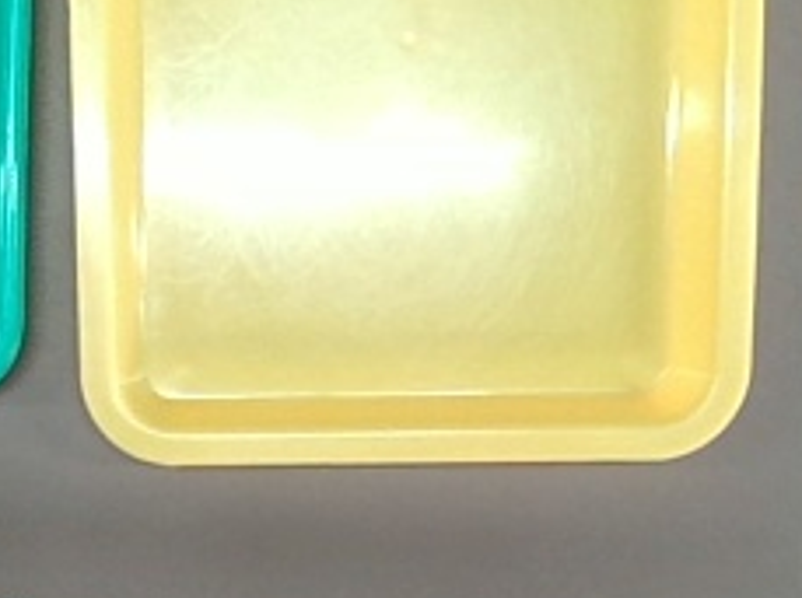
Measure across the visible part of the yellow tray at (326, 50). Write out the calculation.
Real size ≈ 26.4 cm
Edges: (71, 50), (758, 50)
Size in the image = 758 - 71 = 687 px
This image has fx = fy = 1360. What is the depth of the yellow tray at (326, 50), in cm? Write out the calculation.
Distance from the camera = focal length × real size / size in the image = 1360 × 26.4 / 687 = 52.3 cm
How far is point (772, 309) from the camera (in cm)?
55.4
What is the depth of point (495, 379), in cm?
56.0
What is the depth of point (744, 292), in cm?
52.9
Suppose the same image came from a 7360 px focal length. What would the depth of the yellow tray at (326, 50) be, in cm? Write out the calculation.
Distance from the camera = focal length × real size / size in the image = 7360 × 26.4 / 687 = 282.8 cm
